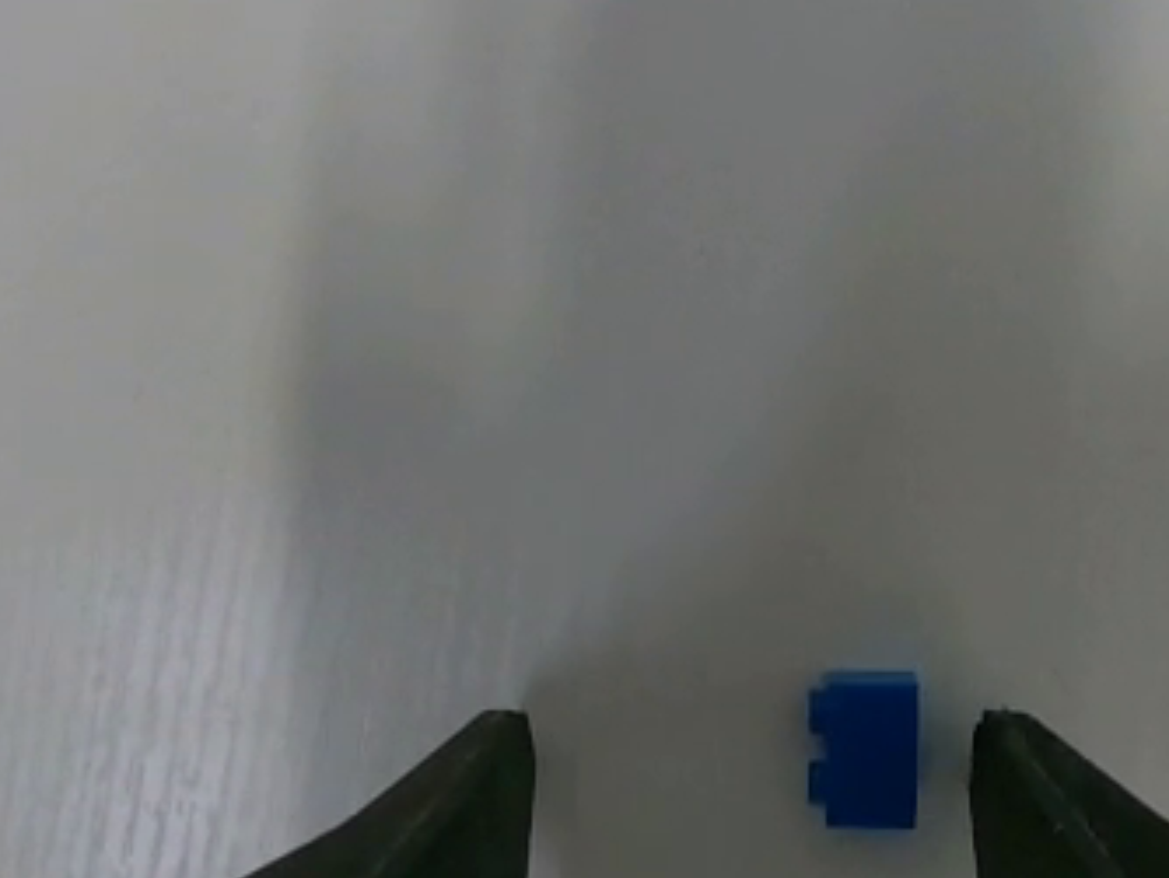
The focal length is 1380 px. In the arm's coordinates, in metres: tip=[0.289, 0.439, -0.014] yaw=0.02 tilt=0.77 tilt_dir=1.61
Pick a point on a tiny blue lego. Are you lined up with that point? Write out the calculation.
Tiny blue lego: at (862, 708)
Where the gripper would land, going straight down: (749, 747)
Gap right in the image: about 0.012 m
Gap up in the image: about 0.006 m
Image right, in the arm's axes = (cos(yaw), sin(yaw)) = (cos(0.02), sin(0.02)) = (1.000, 0.020)
Image up, in the arm's axes = (-sin(yaw), cos(yaw)) = (-0.020, 1.000)
Move = gap right * image right + gap up * image up = 0.012 * (1.000, 0.020) + 0.006 * (-0.020, 1.000) = (0.012, 0.006) m
New position = tip + move = (0.289, 0.439) + (0.012, 0.006) = (0.301, 0.445) m
Distance to move = sqrt(0.012^2 + 0.006^2) = 0.013 m
Lined up (within 0.02 m)? 0.013 < 0.02, so yes
